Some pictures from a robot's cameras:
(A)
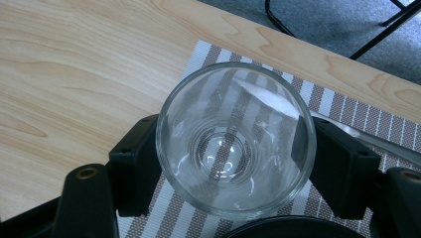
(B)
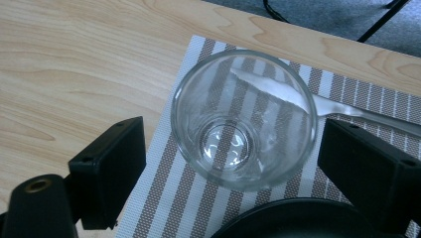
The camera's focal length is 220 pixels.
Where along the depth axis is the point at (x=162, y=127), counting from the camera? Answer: 20.3 centimetres
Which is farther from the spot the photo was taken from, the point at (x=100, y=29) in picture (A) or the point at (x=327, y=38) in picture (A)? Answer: the point at (x=327, y=38) in picture (A)
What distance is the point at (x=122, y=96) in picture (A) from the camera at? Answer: 20.6 centimetres
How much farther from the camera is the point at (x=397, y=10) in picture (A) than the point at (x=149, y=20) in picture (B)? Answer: 82.1 centimetres
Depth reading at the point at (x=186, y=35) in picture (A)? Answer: 22.6 centimetres
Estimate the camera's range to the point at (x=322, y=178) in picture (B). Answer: 19.1 centimetres
